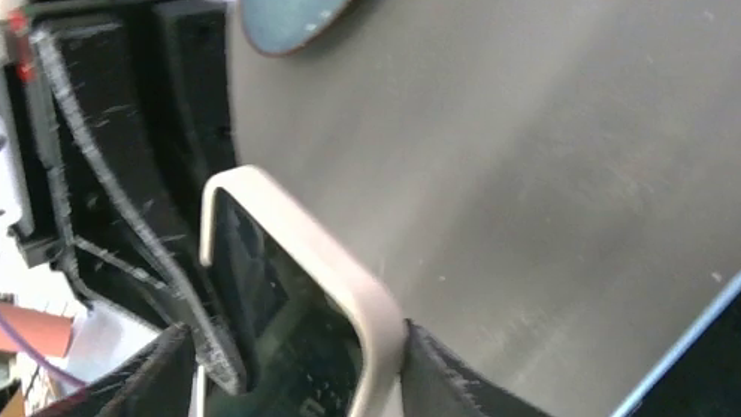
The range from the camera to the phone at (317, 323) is fourteen centimetres.
